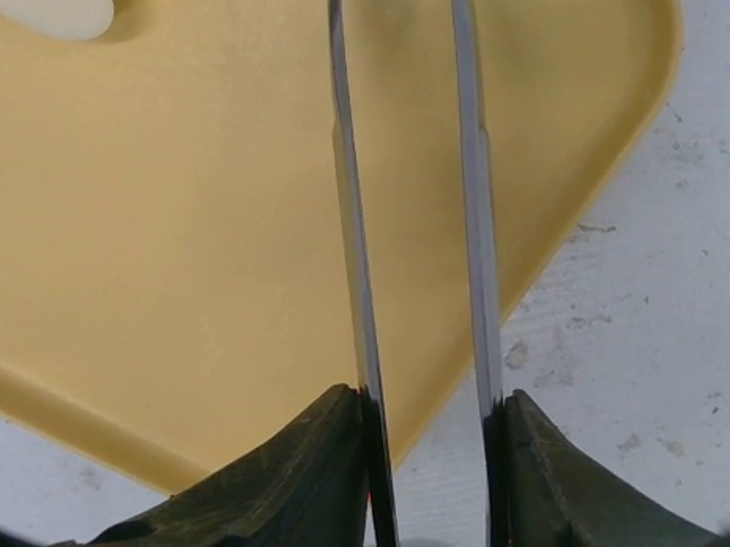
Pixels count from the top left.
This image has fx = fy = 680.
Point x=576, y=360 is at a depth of 22 cm.
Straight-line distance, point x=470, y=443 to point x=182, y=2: 16 cm.
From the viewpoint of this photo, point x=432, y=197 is 21 cm away.
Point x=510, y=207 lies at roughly 21 cm from the camera.
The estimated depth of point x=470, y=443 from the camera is 24 cm.
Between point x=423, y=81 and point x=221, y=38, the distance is 6 cm.
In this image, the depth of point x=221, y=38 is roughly 20 cm.
